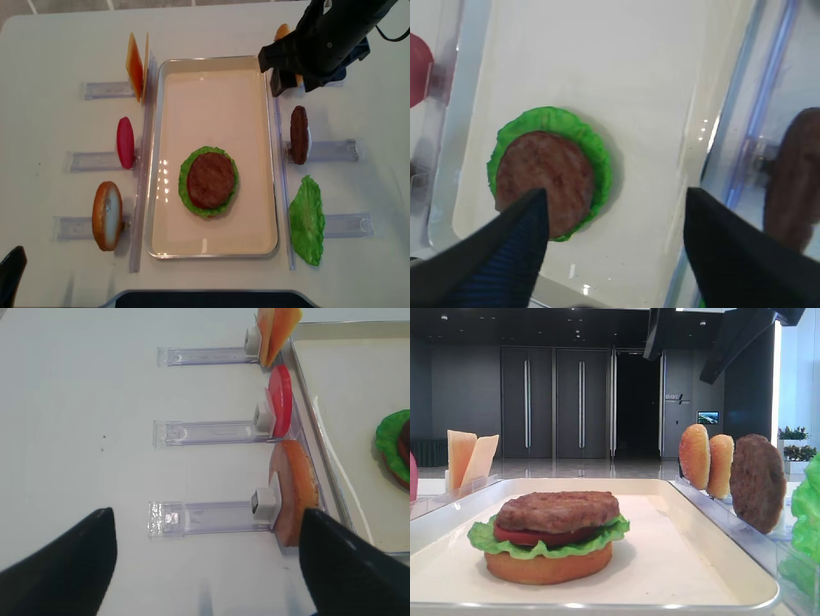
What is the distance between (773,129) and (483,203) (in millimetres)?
291

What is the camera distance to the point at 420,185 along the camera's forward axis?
1.168ft

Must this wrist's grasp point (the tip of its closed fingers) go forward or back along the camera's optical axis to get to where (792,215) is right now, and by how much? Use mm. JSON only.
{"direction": "forward", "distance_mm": 38}

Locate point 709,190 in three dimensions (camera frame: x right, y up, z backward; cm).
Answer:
(7.7, -3.8, -26.1)

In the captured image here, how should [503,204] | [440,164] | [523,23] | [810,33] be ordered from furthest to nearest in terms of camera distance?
[440,164] > [523,23] > [503,204] > [810,33]

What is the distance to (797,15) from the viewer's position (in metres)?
0.231

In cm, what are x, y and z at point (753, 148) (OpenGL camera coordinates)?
(10.8, -0.3, -24.8)

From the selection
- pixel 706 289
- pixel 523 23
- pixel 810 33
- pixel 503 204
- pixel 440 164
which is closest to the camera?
pixel 706 289

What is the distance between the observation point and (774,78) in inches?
9.43

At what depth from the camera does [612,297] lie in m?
0.292

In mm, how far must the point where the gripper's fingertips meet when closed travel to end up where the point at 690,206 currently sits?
29

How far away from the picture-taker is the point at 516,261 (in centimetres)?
8.8

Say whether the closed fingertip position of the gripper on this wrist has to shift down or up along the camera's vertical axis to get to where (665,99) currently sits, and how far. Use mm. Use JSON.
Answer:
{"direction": "up", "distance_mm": 63}

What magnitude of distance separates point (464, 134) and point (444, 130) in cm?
2.0

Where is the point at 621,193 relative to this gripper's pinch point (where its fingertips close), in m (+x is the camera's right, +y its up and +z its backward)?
(0.005, -0.019, -0.159)

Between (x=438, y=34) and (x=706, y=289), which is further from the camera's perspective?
(x=438, y=34)

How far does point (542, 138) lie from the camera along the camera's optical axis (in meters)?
0.263

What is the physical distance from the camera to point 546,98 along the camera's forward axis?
299mm

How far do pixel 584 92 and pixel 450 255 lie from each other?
225mm

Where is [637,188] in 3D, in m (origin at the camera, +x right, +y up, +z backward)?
(0.019, -0.039, -0.277)

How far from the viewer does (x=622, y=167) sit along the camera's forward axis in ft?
0.917

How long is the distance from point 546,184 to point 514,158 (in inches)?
1.43

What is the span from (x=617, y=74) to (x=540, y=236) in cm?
19.1

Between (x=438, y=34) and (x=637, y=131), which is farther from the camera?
(x=438, y=34)

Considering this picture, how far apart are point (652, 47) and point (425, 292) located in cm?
24.2

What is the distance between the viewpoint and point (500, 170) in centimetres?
27.6

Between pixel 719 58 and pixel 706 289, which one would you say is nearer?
pixel 706 289
